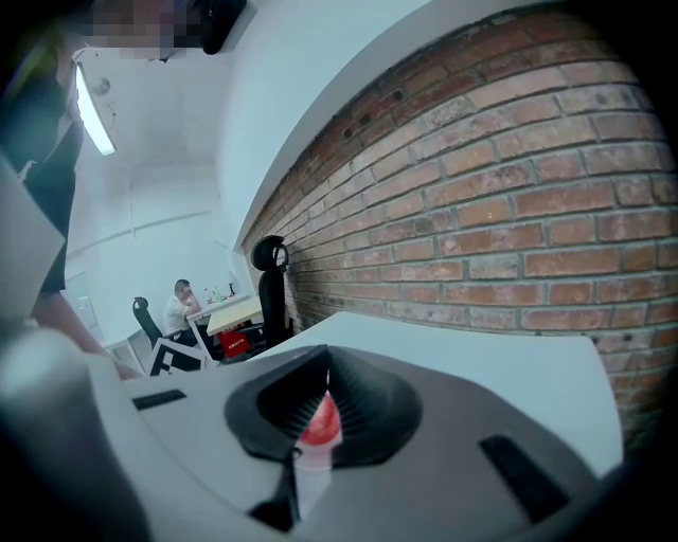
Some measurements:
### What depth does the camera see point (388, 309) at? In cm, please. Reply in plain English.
In camera coordinates, point (388, 309) has a depth of 50.0 cm.

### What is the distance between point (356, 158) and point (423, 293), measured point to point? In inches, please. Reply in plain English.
The actual distance between point (356, 158) and point (423, 293) is close to 17.3 in.

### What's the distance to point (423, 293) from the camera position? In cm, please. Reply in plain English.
The distance from the camera to point (423, 293) is 39.7 cm.

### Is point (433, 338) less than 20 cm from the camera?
no

